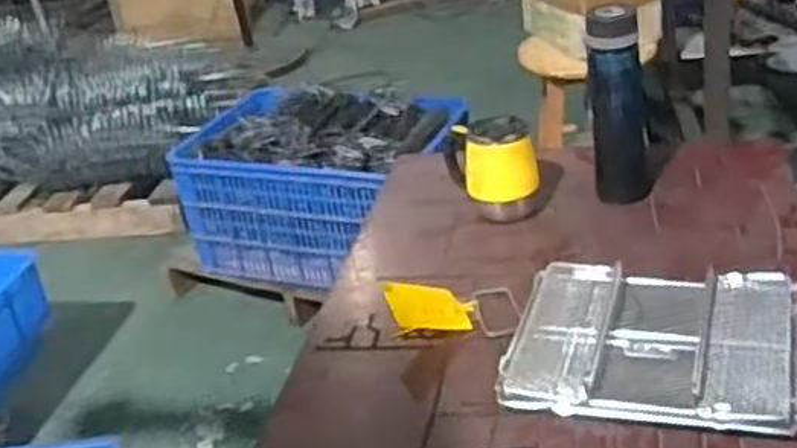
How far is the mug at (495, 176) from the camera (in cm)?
137.4
